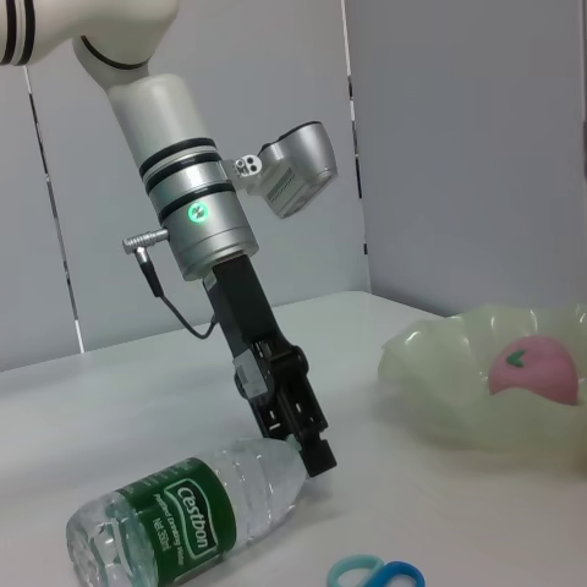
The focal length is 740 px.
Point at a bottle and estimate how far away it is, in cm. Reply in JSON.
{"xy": [154, 532], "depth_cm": 39.6}
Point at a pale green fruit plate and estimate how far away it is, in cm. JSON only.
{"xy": [437, 363], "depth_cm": 63.4}
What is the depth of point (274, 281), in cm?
100.1
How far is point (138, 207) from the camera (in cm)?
92.4
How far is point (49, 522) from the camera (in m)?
0.524
